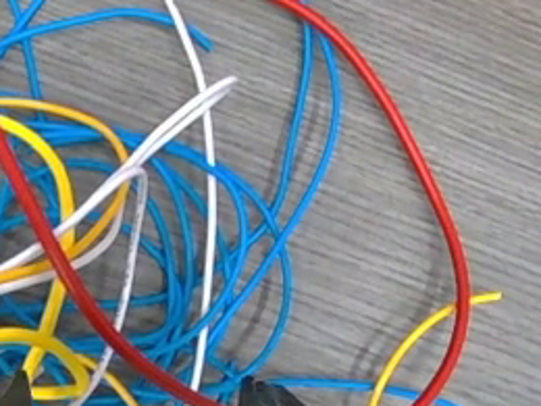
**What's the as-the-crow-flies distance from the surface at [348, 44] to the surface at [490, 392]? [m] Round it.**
0.10

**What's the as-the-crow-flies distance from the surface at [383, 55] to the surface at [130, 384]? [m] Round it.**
0.11

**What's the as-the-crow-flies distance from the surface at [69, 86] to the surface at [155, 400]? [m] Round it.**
0.08

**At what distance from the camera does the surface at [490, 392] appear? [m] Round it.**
0.22

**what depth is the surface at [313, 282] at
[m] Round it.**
0.22

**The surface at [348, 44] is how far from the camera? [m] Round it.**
0.22

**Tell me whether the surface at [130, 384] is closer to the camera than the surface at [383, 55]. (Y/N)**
Y

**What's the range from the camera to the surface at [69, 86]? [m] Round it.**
0.21

